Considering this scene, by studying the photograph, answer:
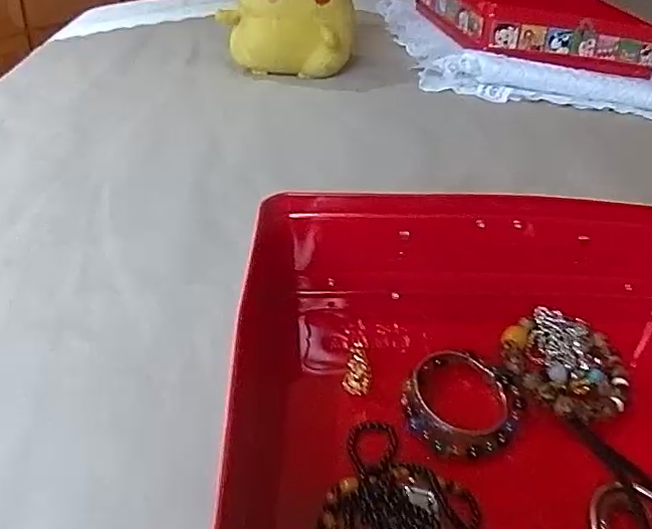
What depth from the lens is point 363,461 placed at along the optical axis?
26.0 centimetres

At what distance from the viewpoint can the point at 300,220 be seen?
31.9cm

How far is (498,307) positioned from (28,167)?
406 millimetres

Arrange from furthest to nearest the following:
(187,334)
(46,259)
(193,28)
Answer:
1. (193,28)
2. (46,259)
3. (187,334)

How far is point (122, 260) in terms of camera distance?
38.0cm

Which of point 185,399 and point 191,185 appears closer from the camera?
point 185,399

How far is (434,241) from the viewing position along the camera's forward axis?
0.327 meters

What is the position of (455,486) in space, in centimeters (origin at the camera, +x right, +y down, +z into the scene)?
(5.6, 9.4, 24.6)

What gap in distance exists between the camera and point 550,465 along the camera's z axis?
0.840 ft

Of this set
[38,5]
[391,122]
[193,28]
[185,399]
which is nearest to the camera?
[185,399]

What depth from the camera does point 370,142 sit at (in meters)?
0.504

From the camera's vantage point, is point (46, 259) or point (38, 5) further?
point (38, 5)

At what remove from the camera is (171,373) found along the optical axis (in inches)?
11.92

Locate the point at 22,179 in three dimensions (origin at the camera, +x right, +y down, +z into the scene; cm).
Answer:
(-25.6, -8.2, 47.9)

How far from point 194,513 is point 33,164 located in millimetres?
386

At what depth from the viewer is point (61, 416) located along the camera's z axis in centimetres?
28.1

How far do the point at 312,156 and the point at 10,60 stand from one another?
78.26 inches

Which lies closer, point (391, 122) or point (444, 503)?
point (444, 503)

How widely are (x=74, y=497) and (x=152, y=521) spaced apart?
0.132 feet

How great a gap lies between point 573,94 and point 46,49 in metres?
0.702

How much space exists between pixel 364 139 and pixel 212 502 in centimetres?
34.6

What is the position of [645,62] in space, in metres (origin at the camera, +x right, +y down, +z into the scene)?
(0.380, -0.263, 0.653)

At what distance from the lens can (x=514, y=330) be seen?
1.020 ft
